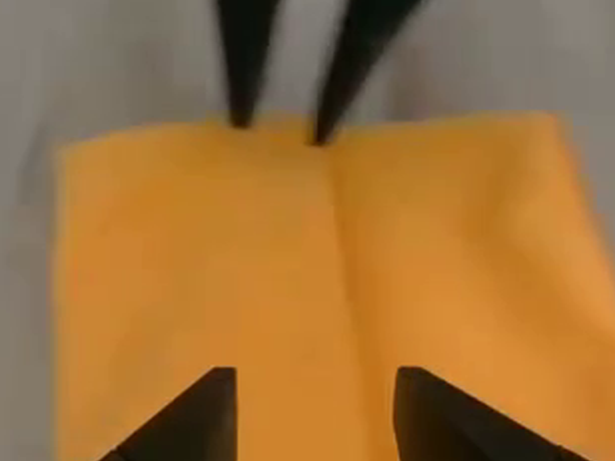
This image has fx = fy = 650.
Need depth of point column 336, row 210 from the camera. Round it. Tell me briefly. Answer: Point column 336, row 210 sits 25 cm from the camera.
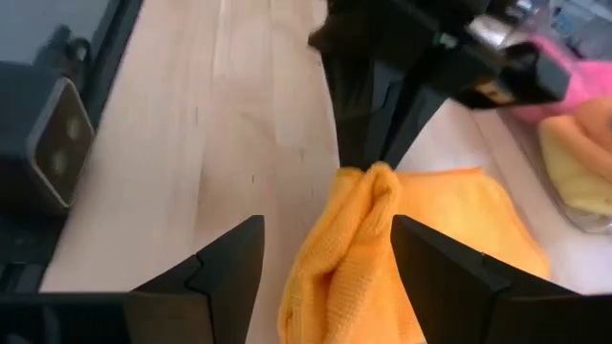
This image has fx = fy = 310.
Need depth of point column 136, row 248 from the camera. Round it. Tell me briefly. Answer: Point column 136, row 248 sits 15 cm from the camera.
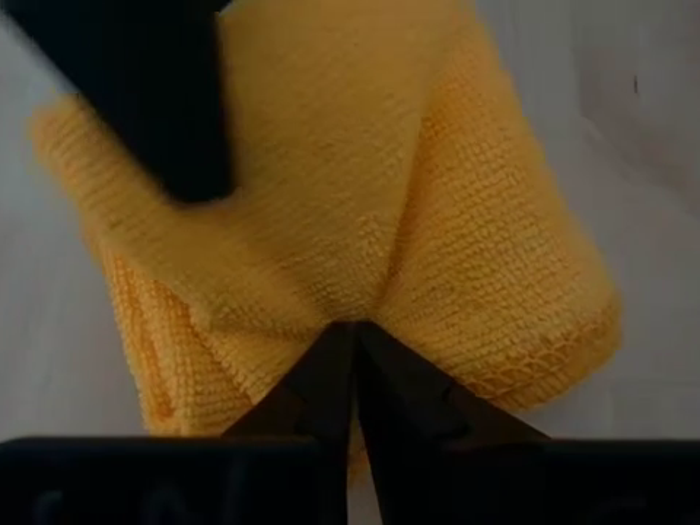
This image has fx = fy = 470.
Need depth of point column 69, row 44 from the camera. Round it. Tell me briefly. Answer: Point column 69, row 44 sits 7 cm from the camera.
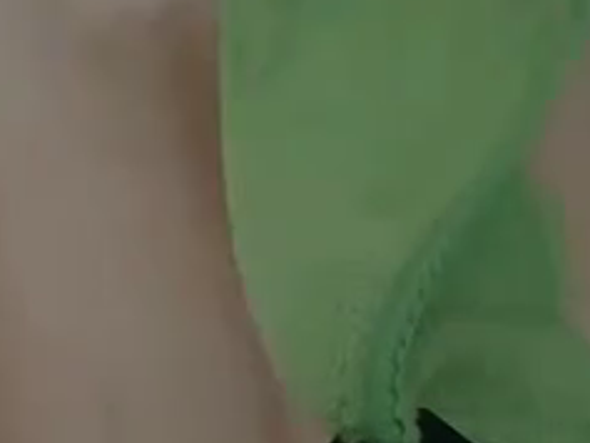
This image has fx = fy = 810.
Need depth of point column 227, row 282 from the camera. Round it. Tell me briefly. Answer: Point column 227, row 282 sits 32 cm from the camera.
